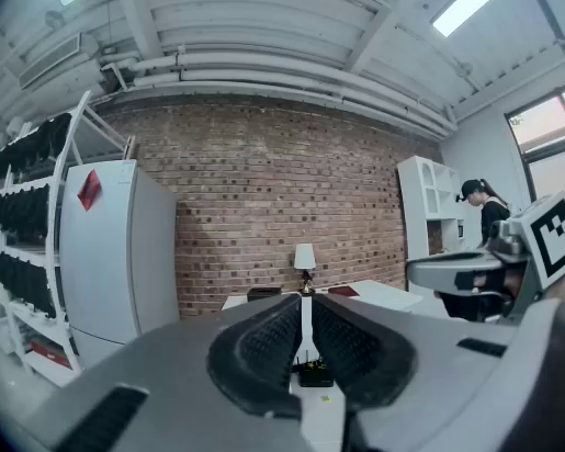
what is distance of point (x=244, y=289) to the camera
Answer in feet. 4.0 ft
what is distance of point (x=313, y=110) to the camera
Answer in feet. 4.7 ft
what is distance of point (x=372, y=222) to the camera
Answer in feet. 4.7 ft
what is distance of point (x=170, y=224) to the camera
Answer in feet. 3.4 ft
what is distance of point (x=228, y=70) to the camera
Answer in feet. 3.3 ft
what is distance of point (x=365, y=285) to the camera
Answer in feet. 4.0 ft
